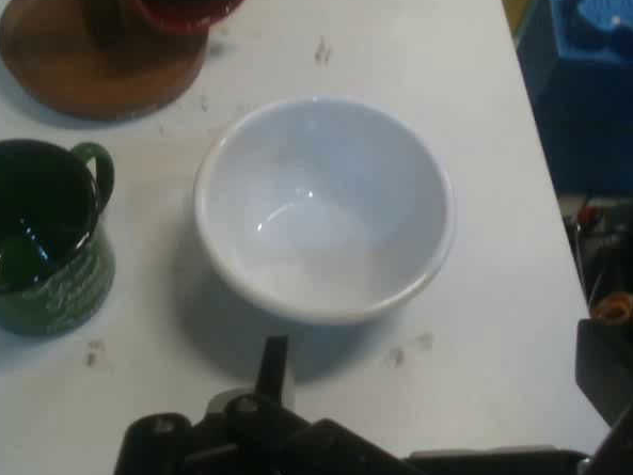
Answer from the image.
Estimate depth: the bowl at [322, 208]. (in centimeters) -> Approximately 41.1cm.
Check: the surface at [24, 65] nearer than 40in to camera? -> yep
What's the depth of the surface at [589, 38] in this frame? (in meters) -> Around 0.857m.
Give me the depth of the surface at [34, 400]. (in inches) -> About 13.9in.
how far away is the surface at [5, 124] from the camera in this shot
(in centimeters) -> About 44.8cm from the camera.
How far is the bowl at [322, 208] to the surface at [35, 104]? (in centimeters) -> Straight line: 22.1cm.
